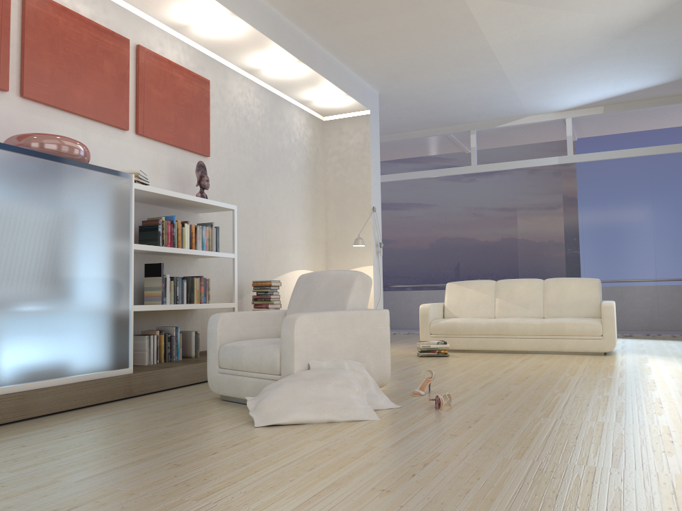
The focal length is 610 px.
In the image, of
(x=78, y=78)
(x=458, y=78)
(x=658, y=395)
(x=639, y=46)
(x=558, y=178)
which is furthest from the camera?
(x=558, y=178)

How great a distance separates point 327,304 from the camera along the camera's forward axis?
13.7 feet

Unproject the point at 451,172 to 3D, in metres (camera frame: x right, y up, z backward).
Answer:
(1.90, 1.43, -10.52)

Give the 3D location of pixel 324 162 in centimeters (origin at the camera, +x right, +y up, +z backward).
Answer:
(-23, 131, -866)

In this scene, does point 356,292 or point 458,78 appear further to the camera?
point 458,78

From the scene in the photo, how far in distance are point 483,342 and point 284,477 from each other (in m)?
5.09

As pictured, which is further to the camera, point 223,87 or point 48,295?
point 223,87

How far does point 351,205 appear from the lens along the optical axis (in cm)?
845

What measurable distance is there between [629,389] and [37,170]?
13.3 feet

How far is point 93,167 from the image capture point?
4006 millimetres

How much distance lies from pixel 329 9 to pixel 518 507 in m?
5.44

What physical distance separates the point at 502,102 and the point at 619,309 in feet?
11.9

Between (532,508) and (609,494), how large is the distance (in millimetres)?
312

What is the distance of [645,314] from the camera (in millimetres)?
9148

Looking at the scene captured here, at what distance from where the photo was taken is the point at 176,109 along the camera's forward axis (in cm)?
577

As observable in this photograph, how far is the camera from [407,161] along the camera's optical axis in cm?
1583

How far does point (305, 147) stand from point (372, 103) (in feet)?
3.89

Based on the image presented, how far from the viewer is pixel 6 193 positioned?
3.44 m

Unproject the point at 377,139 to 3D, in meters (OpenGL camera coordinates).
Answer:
(0.52, 1.64, -8.63)

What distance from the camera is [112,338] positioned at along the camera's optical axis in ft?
13.4

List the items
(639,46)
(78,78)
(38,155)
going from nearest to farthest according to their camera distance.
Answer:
(38,155)
(78,78)
(639,46)

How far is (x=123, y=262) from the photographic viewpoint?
4.20 m

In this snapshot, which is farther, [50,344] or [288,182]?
[288,182]
